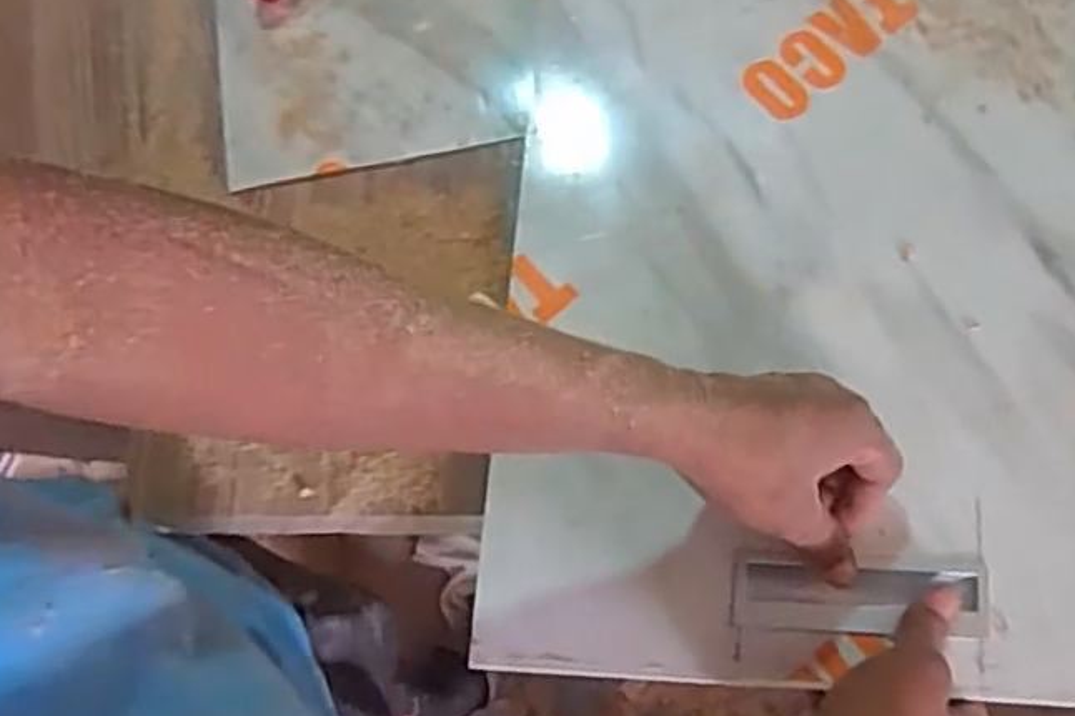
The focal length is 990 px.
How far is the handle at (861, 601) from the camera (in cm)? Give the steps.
Edge pixels: (732, 590), (986, 608)
Actual size ~ 13.1 cm
Apparent size = sqrt((986 - 732)**2 + (608 - 590)**2) = 255 px
Distance from the camera = focal length * actual size / apparent size = 990 * 13.1 / 255 = 50.9 cm
